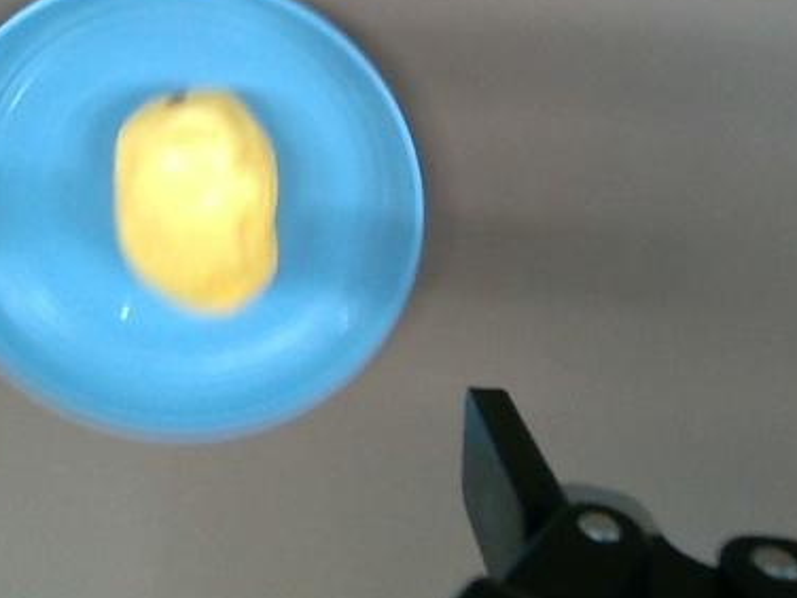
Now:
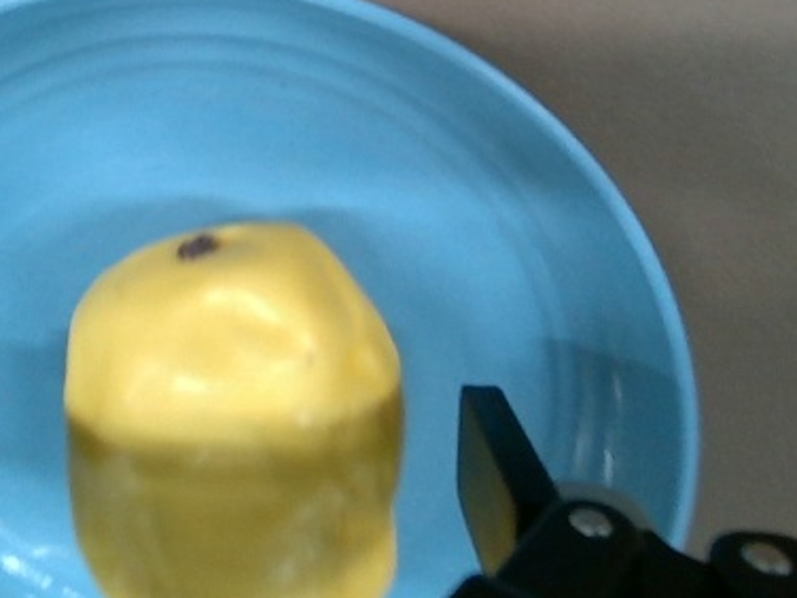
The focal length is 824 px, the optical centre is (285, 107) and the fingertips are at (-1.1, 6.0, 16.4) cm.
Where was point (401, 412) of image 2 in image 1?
[275, 179]
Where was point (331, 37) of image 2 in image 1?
[246, 4]
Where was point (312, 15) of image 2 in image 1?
out of view
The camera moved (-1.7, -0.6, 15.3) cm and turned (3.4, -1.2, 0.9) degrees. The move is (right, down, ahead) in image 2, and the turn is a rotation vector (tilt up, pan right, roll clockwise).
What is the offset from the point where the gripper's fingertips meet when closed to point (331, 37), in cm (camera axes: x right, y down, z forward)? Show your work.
In image 1: (246, 4)
Lens distortion: small
Without the rotation = (246, 4) rotated by (-3.4, 1.2, -0.9) degrees = (262, 54)
Shift in x = 262 - 331 = -69 px
Pixels from centre = 262 - 285 = -23 px
Depth = (focal length · move right - pixels from centre · move ahead) / shift = (824 · (-1.7) - (-23) · 15.3) / (-69) = (-1400.8 - (-351.9)) / (-69) = -1048.9 / (-69) = 15.2 cm
Right of the camera = (x - centre x) · depth / focal length = (331 - 285) · 15.2 / 824 = 0.8 cm
Down from the camera = (y - centre y) · depth / focal length = (37 - 107) · 15.2 / 824 = -1.3 cm
Offset = (right, down, depth) - fingertips = (0.8, -1.3, 15.2) - (-1.1, 6.0, 16.4) = (1.9, -7.3, -1.2) cm
Would closing now pinch that exact spot? no
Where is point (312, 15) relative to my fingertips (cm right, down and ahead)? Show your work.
In image 1: out of view, so can't triangulate
Depth ≈ 15.3 cm
Right of the camera = (x - centre x) · depth / focal length = (312 - 285) · 15.3 / 824 = 0.5 cm
Down from the camera = (y - centre y) · depth / focal length = (15 - 107) · 15.3 / 824 = -1.7 cm
Offset = (right, down, depth) - fingertips = (0.5, -1.7, 15.3) - (-1.1, 6.0, 16.4) = (1.6, -7.7, -1.1) cm
Would closing now pinch that exact spot? no
